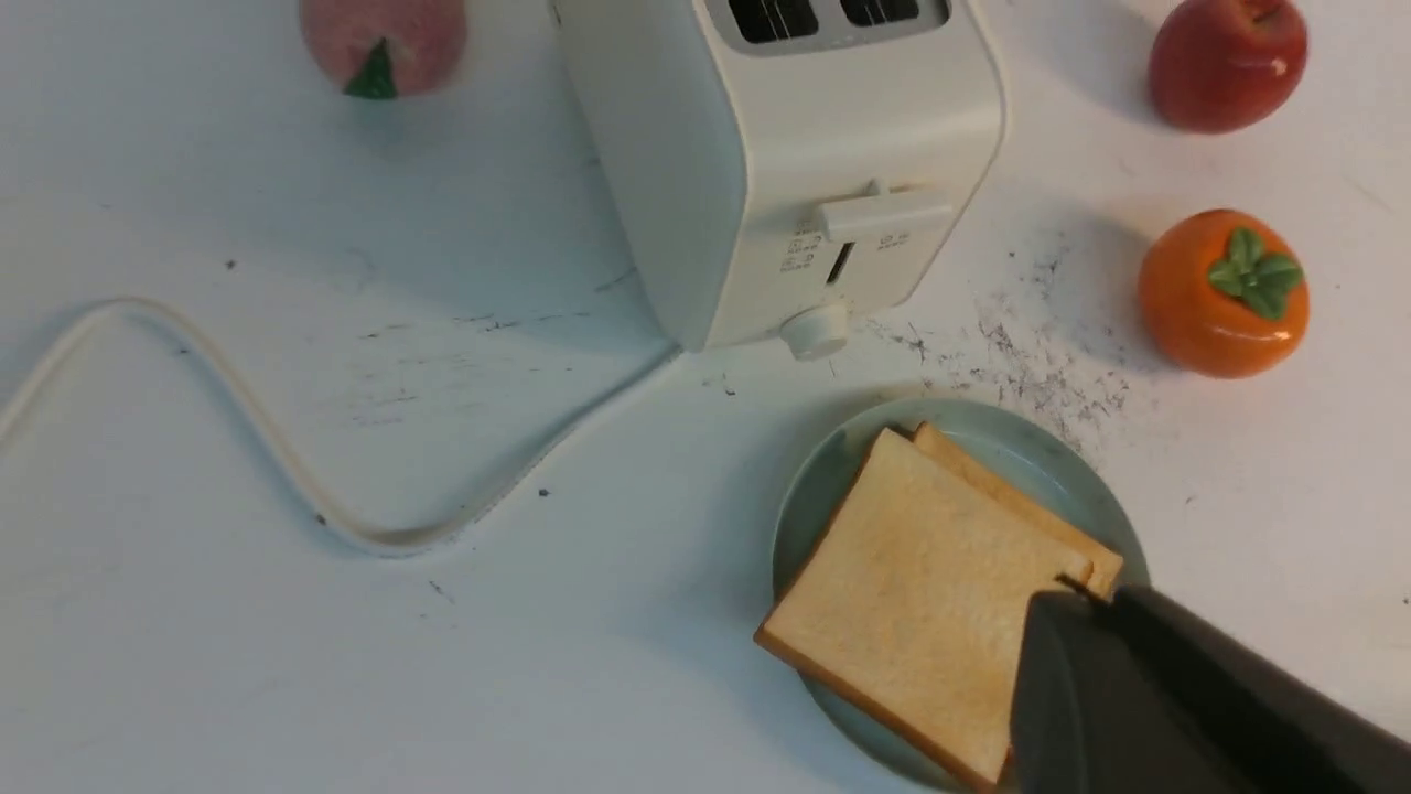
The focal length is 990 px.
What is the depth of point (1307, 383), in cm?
56.4
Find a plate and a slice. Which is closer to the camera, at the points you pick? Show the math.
Plate: pixel (1006, 442), depth ≈ 50.1 cm
Slice: pixel (894, 624), depth ≈ 42.7 cm
Compare the depths: 42.7 < 50.1
Closer to the camera: slice
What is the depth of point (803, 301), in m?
0.438
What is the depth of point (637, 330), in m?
0.489
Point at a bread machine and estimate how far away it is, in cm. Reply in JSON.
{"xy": [796, 117], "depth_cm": 34.1}
